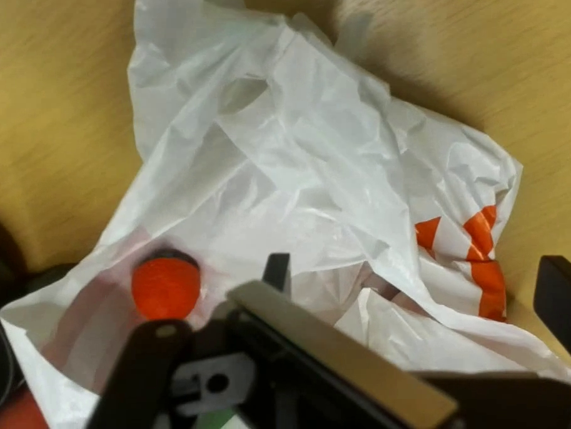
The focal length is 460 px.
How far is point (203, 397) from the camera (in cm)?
10.9
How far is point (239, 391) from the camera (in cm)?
11.2
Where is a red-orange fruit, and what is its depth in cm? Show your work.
Pixel: (166, 289)
Endpoints: (131, 284), (200, 284)
Span in the image = 200 − 131 = 69 px
Physical span ≈ 4.4 cm
Depth = focal length × physical span / span in the image = 460 × 4.4 / 69 = 29.3 cm
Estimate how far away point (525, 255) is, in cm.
34.9
